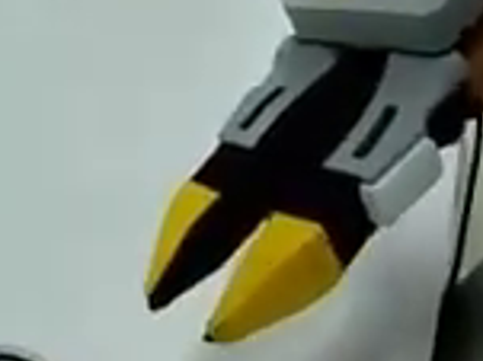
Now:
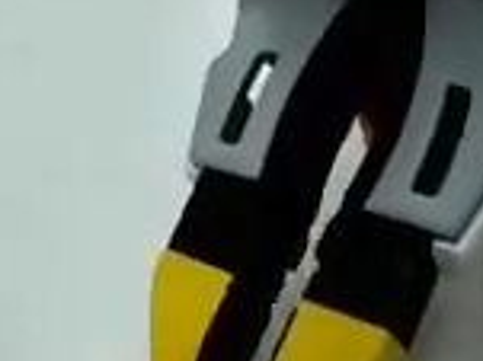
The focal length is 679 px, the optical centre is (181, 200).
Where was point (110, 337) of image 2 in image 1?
[165, 340]
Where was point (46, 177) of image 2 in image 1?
[128, 229]
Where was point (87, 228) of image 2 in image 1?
hidden
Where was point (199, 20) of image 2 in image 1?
hidden
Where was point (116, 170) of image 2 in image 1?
hidden
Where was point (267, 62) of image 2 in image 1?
moved
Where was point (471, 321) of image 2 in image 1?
out of view
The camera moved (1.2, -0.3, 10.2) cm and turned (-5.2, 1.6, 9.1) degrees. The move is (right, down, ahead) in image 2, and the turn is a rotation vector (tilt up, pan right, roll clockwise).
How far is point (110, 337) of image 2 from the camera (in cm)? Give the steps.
In image 1: (165, 340)
Lens distortion: small
With the camera's turn undone = (165, 340) rotated by (5.2, -1.6, -9.1) degrees = (164, 279)
Disparity in y = 279 - 337 = -58 px
Pixels from centre = 279 - 200 = 79 px
Depth = (focal length · move down - pixels from centre · move ahead) / disparity = (679 · (-0.3) - 79 · 10.2) / (-58) = (-203.7 - 805.8) / (-58) = -1009.5 / (-58) = 17.4 cm
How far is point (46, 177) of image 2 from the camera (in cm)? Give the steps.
In image 1: (128, 229)
Lens distortion: small
With the camera's turn undone = (128, 229) rotated by (5.2, -1.6, -9.1) degrees = (109, 177)
Disparity in x = 109 - 46 = 63 px
Pixels from centre = 109 - 181 = -72 px
Depth = (focal length · move right - pixels from centre · move ahead) / disparity = (679 · 1.2 - (-72) · 10.2) / 63 = (814.8 - (-734.4)) / 63 = 1549.2 / 63 = 24.6 cm
